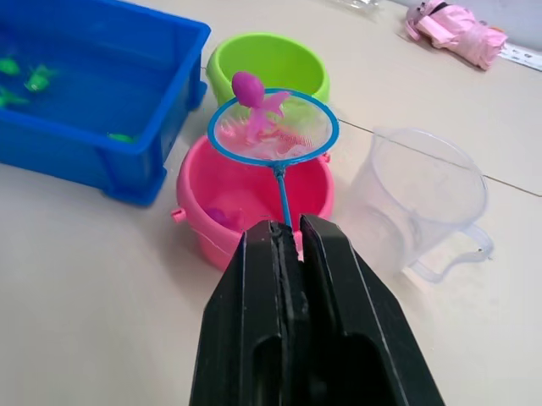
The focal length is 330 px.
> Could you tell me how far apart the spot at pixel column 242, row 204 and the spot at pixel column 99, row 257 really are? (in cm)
12.3
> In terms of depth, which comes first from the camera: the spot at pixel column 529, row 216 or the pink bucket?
pink bucket
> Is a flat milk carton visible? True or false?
false
